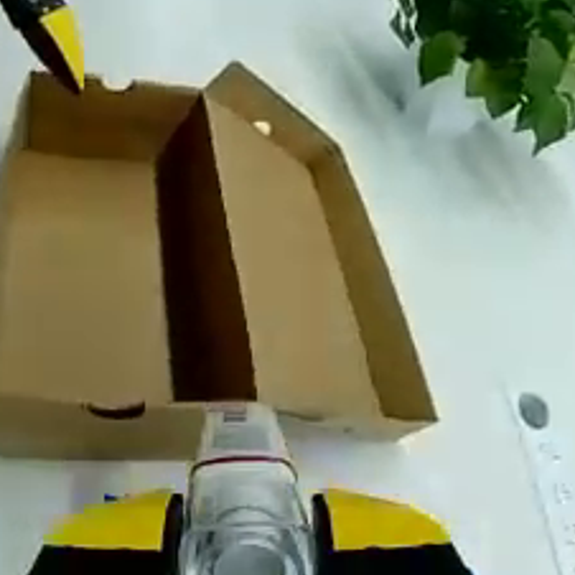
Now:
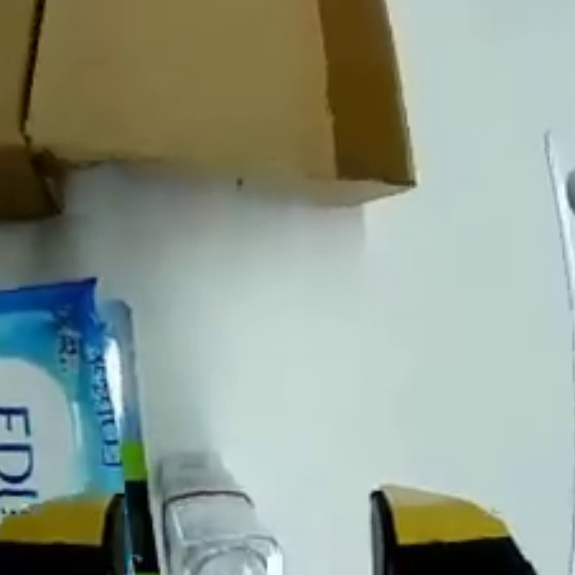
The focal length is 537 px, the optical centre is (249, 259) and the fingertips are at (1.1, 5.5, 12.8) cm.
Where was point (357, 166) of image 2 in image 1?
[396, 410]
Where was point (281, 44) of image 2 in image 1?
[339, 332]
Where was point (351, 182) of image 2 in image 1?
[394, 421]
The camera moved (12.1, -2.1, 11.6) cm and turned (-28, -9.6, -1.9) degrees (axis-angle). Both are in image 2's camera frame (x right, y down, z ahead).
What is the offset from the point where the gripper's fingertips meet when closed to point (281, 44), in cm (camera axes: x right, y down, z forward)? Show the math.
Match in image 1: (339, 332)
Lens distortion: large, but it mostly cancels out here
Corrected for the turn = (339, 332) rotated by (28, 9.6, 1.9) degrees = (447, 62)
Shift in x = 447 - 281 = 166 px
Pixels from centre = 447 - 249 = 198 px
Depth = (focal length * move right - pixels from centre * move ahead) / shift = (537 * 12.1 - 198 * 11.6) / 166 = (6497.7 - 2296.8) / 166 = 4200.9 / 166 = 25.3 cm
Right of the camera: about 1.6 cm
Down from the camera: about -10.8 cm
Offset = (right, down, depth) - fingertips = (1.6, -10.8, 25.3) - (1.1, 5.5, 12.8) = (0.5, -16.3, 12.5) cm
Would closing now pinch that exact spot? no
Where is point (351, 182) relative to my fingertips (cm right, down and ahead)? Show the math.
Match in image 1: (394, 421)
Lens distortion: too large to triangulate
Estimated depth: about 21.2 cm
Right of the camera = (x - centre x) * depth / focal length = (351 - 249) * 21.2 / 537 = 4.0 cm
Down from the camera = (y - centre y) * depth / focal length = (182 - 259) * 21.2 / 537 = -3.0 cm
Offset = (right, down, depth) - fingertips = (4.0, -3.0, 21.2) - (1.1, 5.5, 12.8) = (2.9, -8.5, 8.4) cm
Would closing now pinch that exact spot? no
